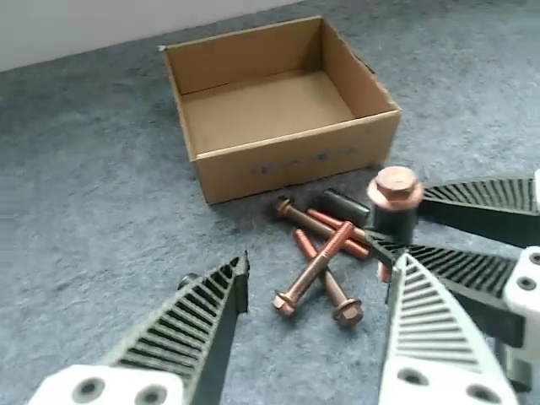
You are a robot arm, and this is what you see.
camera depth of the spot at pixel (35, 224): 11.5 in.
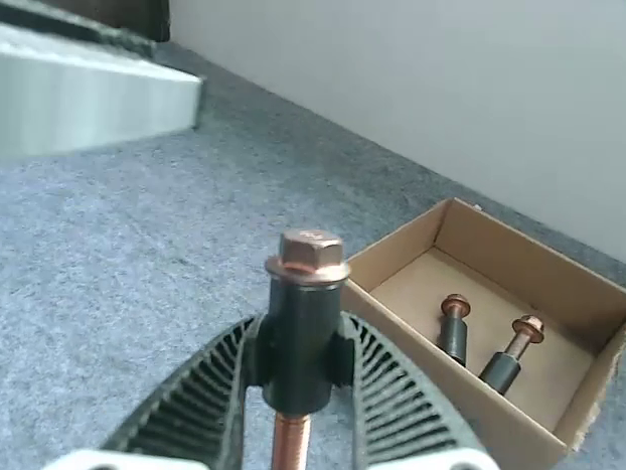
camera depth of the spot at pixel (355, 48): 20.2 in.
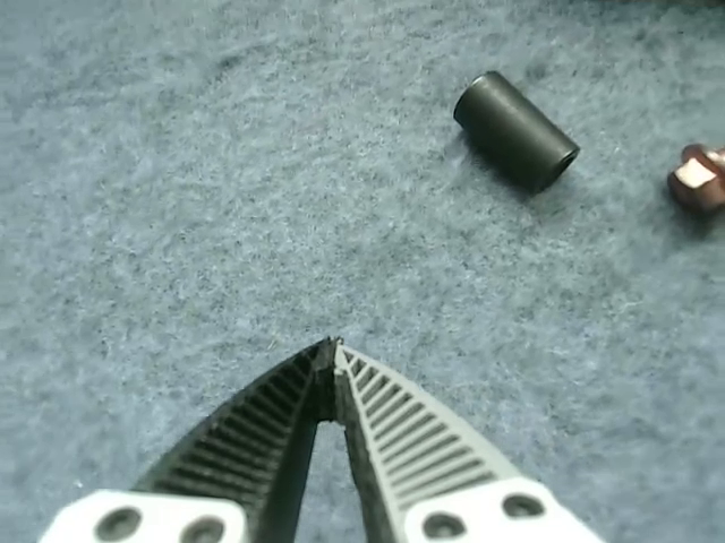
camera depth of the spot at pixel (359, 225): 6.3 in.
